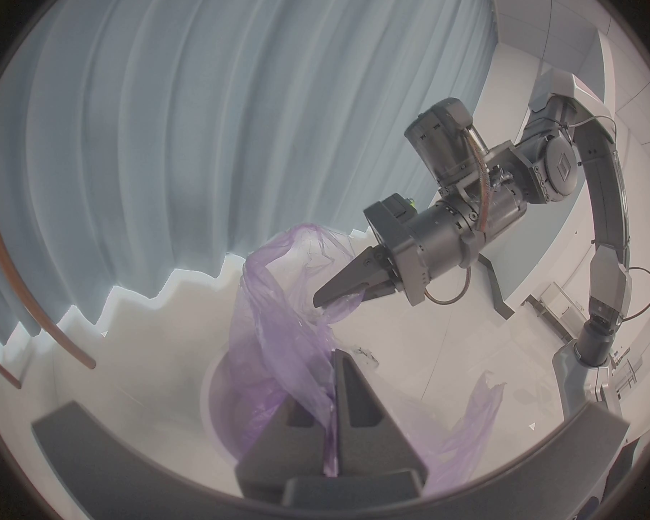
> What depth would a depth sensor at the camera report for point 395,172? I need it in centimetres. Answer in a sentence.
Point 395,172 sits 96.6 cm from the camera.
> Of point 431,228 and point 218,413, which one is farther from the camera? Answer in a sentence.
From the camera's viewpoint, the farther of point 218,413 and point 431,228 is point 218,413.
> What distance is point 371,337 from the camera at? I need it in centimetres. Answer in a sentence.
The range from the camera to point 371,337 is 58.8 cm.
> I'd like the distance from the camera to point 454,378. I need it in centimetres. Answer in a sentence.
In camera coordinates, point 454,378 has a depth of 54.2 cm.
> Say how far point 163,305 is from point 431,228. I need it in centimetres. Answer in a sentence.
A straight line from point 163,305 to point 431,228 would be 64.4 cm long.
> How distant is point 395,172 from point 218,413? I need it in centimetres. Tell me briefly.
Straight-line distance, point 218,413 to point 395,172: 118.5 cm.
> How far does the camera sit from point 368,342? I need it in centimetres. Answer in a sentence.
The z-distance from the camera to point 368,342 is 56.8 cm.
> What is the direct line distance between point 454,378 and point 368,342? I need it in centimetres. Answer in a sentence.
A string stretched from point 454,378 to point 368,342 would measure 39.5 cm.
